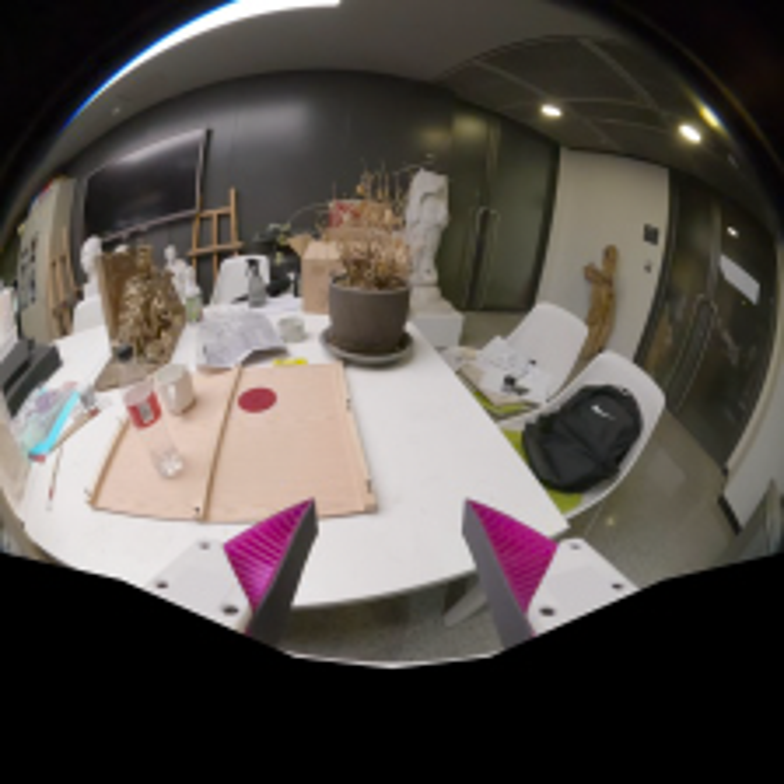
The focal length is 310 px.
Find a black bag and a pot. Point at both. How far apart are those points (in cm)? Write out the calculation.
Black bag: pixel (582, 446), depth ~ 84.6 cm
Pot: pixel (362, 323), depth ~ 75.8 cm
Difference in the image plane ~ 77.7 cm
Depth difference = 84.6 - 75.8 = 8.8 cm
Distance = sqrt(difference in the image plane**2 + depth difference**2) = sqrt(77.7**2 + 8.8**2) = 78.2 cm
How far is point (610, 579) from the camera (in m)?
0.063
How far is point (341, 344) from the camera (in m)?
0.823
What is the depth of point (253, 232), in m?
2.162
